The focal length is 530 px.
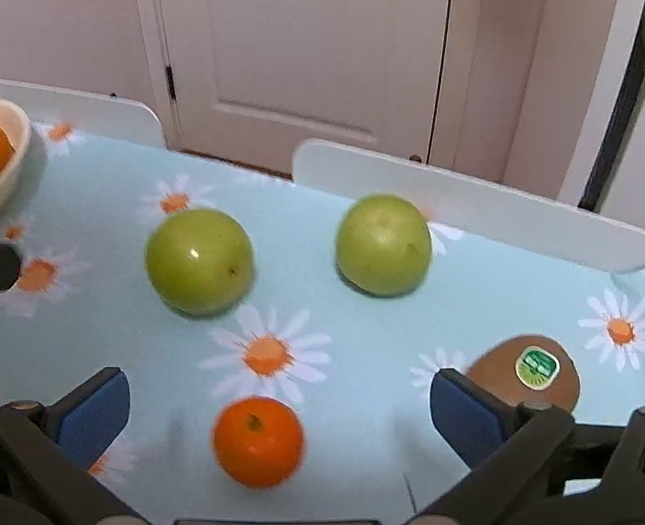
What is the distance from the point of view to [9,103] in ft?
1.223

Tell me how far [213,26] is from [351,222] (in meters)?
1.202

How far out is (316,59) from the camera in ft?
4.102

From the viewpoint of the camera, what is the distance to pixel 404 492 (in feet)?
0.714

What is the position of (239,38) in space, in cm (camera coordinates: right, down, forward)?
(-20.7, -57.7, 128.4)

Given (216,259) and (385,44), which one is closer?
(216,259)

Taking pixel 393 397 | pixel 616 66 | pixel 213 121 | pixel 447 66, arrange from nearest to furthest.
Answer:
pixel 393 397
pixel 616 66
pixel 447 66
pixel 213 121

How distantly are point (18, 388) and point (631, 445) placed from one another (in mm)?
270

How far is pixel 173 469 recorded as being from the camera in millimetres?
221

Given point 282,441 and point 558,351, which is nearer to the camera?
point 282,441

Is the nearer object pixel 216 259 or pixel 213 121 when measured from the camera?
pixel 216 259

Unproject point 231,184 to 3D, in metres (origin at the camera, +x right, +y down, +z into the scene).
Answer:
(-0.061, -0.052, 0.350)

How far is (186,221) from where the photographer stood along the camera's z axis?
260 millimetres

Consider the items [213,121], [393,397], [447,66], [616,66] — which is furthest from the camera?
[213,121]

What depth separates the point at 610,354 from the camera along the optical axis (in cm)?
26.5

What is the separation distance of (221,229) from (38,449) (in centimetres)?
19.4

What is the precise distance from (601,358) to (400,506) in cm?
14.0

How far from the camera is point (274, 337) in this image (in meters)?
0.273

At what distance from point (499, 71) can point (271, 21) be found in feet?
1.841

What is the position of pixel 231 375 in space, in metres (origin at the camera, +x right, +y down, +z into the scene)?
(-0.044, 0.056, 0.257)

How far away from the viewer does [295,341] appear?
10.72 inches

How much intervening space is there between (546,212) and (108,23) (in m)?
1.285

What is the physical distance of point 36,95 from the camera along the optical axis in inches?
15.23
